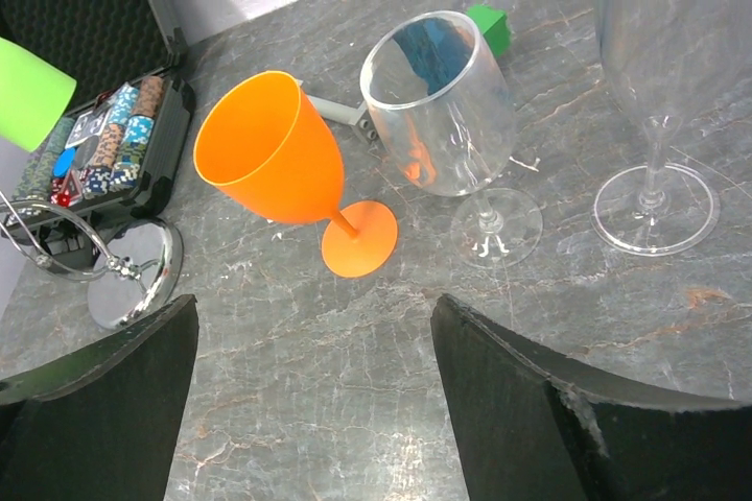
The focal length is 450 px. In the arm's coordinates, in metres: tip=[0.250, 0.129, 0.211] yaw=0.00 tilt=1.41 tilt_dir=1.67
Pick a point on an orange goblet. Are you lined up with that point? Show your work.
Orange goblet: pixel (255, 141)
Going straight down, the gripper lands at: (469, 401)
Gap right in the image ≈ -0.092 m
Gap up in the image ≈ 0.166 m
Image right, in the arm's axes = (cos(yaw), sin(yaw)) = (cos(0.00), sin(0.00)) = (1.000, 0.000)
Image up, in the arm's axes = (-sin(yaw), cos(yaw)) = (0.000, 1.000)
Move = gap right × image right + gap up × image up = -0.092 × (1.000, 0.000) + 0.166 × (0.000, 1.000) = (-0.092, 0.166) m
Target = tip + move = (0.250, 0.129) + (-0.092, 0.166) = (0.158, 0.295) m
Distance to move = √((-0.092)² + 0.166²) = 0.190 m
Lined up (within 0.02 m)? 0.190 ≥ 0.02, so no
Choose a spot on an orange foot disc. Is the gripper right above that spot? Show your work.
Orange foot disc: pixel (353, 256)
Going straight down, the gripper lands at: (469, 401)
Gap right in the image ≈ -0.080 m
Gap up in the image ≈ 0.130 m
Image right, in the arm's axes = (cos(yaw), sin(yaw)) = (cos(0.00), sin(0.00)) = (1.000, 0.000)
Image up, in the arm's axes = (-sin(yaw), cos(yaw)) = (0.000, 1.000)
Move = gap right × image right + gap up × image up = -0.080 × (1.000, 0.000) + 0.130 × (0.000, 1.000) = (-0.080, 0.130) m
Target = tip + move = (0.250, 0.129) + (-0.080, 0.130) = (0.170, 0.259) m
Distance to move = √((-0.080)² + 0.130²) = 0.153 m
Lined up (within 0.02 m)? 0.153 ≥ 0.02, so no
